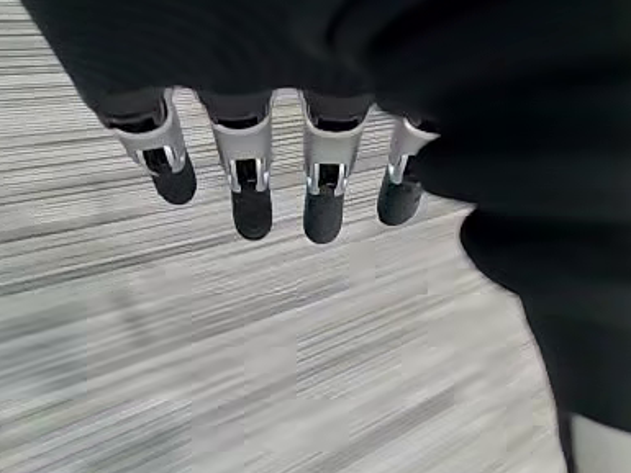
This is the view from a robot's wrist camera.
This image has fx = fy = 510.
### Is the camera closer to the spot at pixel x=502, y=82 than to the spot at pixel x=435, y=225? True or false?
True

### Is the camera closer to the spot at pixel x=46, y=94 than to the spot at pixel x=517, y=264? True or false?
False

### Is the camera closer to the spot at pixel x=269, y=418 than to the spot at pixel x=76, y=215? True or false?
False

### the depth at the spot at pixel x=28, y=28? A rough figure will do. Write numbers in words.
Sixty-one centimetres

